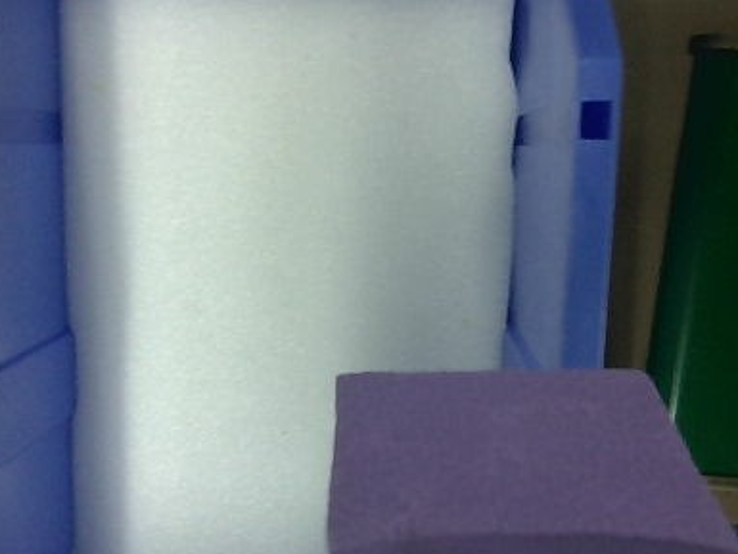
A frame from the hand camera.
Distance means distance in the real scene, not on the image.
Next, the distance between pixel (236, 330) and pixel (332, 347). Answer: About 3.8 cm
Where along the depth axis is pixel (673, 69), counting from the camera? Answer: About 35.9 cm
Which sits further from the lens, pixel (246, 16) or pixel (572, 175)? Answer: Pixel (246, 16)
How far is pixel (332, 347) from me, looking through this camera? Answer: About 34.9 cm
how far away is pixel (236, 330) from the camera in this shot Answer: About 34.9 cm
So how far away from us is pixel (710, 10) in this picture? Answer: About 35.5 cm
What's the depth to pixel (160, 194)? Answer: About 34.2 cm
